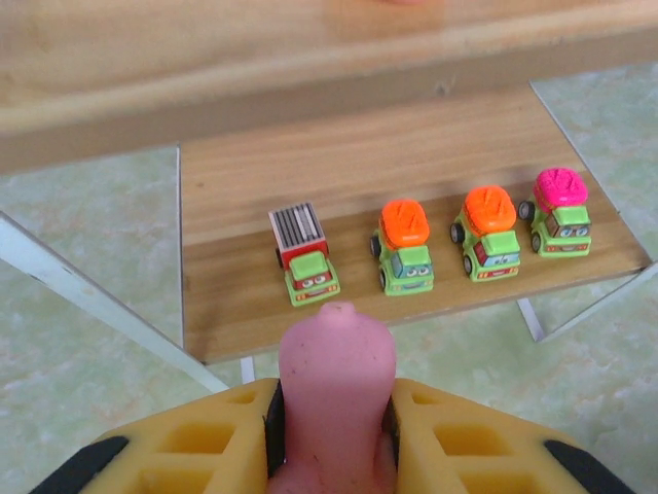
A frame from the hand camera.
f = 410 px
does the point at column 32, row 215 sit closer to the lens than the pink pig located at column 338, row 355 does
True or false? False
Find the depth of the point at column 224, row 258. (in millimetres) About 260 mm
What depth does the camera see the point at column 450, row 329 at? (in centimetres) About 39.7 cm
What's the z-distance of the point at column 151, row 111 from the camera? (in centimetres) About 8.4 cm
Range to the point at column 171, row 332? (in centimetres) About 40.4 cm
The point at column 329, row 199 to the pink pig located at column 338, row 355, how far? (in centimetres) About 21.4 cm
